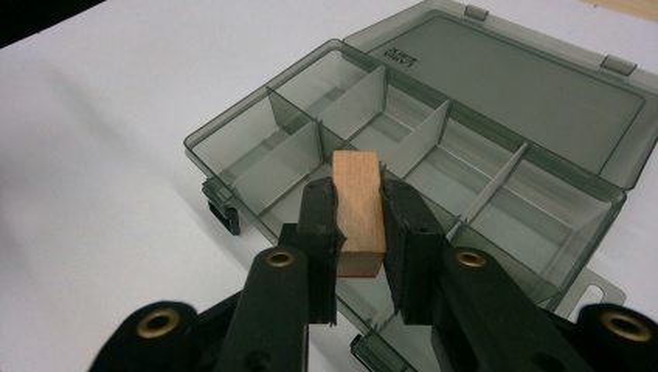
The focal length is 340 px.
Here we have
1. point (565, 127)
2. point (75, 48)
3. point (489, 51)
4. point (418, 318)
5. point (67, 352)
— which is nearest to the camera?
point (418, 318)

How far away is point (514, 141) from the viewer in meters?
0.184

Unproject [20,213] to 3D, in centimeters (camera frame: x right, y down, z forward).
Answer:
(-21.0, 1.9, 22.9)

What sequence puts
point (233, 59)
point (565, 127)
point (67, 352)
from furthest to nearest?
point (233, 59) > point (565, 127) > point (67, 352)

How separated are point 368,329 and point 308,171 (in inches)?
4.56

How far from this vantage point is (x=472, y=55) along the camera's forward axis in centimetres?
27.4

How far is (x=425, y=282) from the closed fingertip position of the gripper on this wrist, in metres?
0.044

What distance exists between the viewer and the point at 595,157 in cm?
21.3

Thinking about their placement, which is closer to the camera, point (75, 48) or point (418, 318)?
point (418, 318)

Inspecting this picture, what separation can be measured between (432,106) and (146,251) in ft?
0.655

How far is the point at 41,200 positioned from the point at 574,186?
334mm

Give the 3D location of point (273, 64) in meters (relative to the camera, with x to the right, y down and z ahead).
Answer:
(-0.047, -0.105, 0.293)

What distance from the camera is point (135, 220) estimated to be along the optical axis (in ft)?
0.715

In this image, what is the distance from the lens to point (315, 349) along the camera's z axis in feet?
0.554

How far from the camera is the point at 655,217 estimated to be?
0.192 meters

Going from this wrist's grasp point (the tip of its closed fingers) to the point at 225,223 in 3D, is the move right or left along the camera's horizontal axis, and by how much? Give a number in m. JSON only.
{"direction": "left", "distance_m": 0.070}

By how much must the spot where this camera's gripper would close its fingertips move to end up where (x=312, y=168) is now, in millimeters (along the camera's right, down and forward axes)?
(-19, -18, 113)

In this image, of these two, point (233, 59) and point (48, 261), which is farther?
point (233, 59)

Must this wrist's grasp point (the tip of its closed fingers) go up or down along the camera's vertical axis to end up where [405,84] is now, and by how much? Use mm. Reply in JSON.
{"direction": "up", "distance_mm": 71}

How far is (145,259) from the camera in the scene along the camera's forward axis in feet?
0.665

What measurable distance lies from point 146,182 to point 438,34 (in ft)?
0.856

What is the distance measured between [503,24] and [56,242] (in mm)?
373

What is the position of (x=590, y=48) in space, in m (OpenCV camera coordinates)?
(0.213, -0.111, 0.272)

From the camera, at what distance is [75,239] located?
0.702 ft

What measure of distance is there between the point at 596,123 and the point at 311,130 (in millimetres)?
194

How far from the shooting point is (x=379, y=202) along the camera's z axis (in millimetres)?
89

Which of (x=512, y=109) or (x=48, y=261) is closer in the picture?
(x=48, y=261)
